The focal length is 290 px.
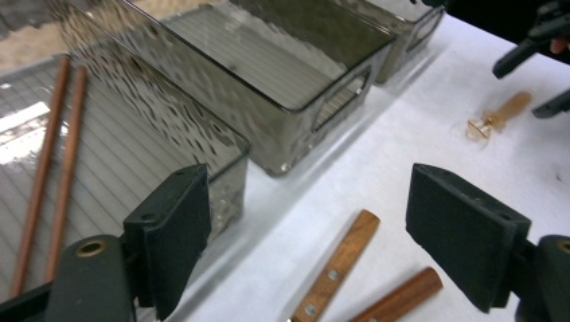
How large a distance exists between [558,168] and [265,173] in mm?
302

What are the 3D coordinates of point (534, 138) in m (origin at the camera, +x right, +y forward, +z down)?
(0.277, 0.321, -0.025)

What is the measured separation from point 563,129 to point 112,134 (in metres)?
0.480

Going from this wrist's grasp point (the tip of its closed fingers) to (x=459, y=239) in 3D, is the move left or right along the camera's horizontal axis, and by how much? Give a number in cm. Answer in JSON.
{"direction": "right", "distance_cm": 3.7}

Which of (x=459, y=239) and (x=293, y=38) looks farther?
(x=293, y=38)

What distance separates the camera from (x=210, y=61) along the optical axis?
0.201 meters

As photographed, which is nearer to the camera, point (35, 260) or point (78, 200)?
point (35, 260)

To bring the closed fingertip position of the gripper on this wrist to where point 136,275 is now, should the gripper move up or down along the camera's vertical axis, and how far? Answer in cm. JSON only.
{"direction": "down", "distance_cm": 1.8}

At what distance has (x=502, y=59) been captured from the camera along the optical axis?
1.017ft

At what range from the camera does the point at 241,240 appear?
205mm

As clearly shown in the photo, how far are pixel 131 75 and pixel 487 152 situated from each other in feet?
1.107

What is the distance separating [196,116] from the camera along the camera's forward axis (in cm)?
18.5

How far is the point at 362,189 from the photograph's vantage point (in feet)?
0.808

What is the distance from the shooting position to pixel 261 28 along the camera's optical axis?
0.359 m

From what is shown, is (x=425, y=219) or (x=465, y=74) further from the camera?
(x=465, y=74)

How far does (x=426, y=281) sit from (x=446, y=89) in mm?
255

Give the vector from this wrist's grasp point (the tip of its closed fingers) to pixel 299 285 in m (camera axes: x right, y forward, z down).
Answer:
(0.000, 0.079, 0.074)

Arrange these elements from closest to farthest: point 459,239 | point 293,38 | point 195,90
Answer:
point 459,239 → point 195,90 → point 293,38

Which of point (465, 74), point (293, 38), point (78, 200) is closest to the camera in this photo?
point (78, 200)

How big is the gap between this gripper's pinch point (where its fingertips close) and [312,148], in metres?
0.146

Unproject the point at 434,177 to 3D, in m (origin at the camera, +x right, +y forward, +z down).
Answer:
(0.044, 0.085, 0.005)

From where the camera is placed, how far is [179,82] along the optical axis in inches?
9.81

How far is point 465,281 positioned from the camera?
0.248 ft

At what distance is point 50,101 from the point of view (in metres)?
0.254

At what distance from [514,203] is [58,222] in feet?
1.182

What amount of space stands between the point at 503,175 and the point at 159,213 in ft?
1.053

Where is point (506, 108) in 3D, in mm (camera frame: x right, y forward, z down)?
(250, 326, -61)
